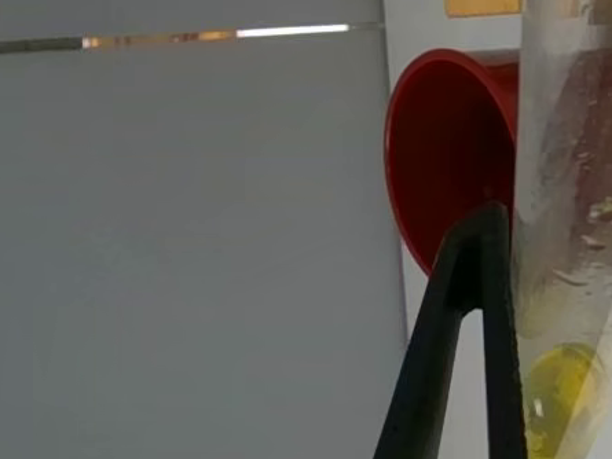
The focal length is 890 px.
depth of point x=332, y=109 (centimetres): 48
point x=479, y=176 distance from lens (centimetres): 33
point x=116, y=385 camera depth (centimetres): 47
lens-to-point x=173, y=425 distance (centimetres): 48
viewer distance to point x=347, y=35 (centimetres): 48
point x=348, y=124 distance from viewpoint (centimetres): 49
